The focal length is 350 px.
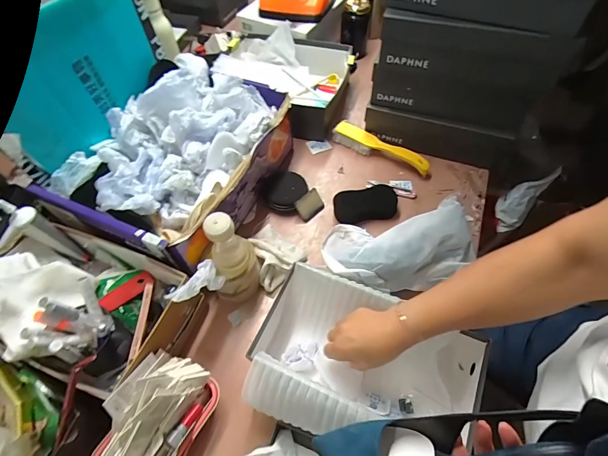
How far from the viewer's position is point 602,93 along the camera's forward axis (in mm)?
921

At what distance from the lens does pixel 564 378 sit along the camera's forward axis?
1.271 ft

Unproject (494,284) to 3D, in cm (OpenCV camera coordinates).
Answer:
(20.3, 6.0, 37.2)

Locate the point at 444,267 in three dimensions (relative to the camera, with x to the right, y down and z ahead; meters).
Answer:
(0.236, 0.066, 0.586)

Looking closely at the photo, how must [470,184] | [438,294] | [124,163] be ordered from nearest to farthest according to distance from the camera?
1. [438,294]
2. [124,163]
3. [470,184]

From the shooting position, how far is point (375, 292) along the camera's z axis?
0.507 metres

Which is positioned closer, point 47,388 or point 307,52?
point 47,388

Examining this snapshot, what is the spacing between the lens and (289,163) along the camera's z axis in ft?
2.545

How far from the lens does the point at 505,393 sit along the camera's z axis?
56.4 cm

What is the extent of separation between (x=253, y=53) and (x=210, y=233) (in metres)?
0.651

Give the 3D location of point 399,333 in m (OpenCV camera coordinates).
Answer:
(0.116, 0.127, 0.423)

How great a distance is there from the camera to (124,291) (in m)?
0.579

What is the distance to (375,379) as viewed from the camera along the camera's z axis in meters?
0.497

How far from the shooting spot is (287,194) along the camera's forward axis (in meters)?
0.696

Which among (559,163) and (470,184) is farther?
(559,163)

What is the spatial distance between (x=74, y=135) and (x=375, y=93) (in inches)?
22.46

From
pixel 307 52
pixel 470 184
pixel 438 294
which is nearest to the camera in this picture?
pixel 438 294

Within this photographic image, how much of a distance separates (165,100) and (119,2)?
0.198 metres

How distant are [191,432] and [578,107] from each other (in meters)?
1.187

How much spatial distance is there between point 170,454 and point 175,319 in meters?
0.179

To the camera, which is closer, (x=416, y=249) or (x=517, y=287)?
(x=517, y=287)

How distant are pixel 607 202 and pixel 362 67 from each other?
31.26 inches

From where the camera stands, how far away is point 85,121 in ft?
2.035
